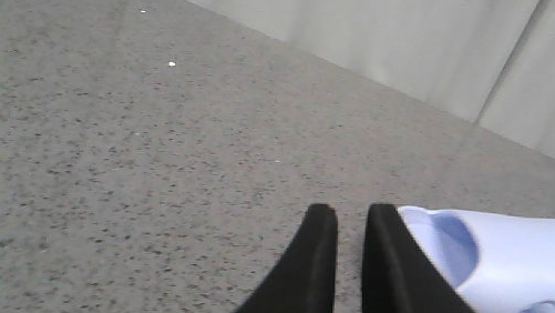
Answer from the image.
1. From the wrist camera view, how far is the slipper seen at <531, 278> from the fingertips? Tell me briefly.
Looks like 20.8 cm.
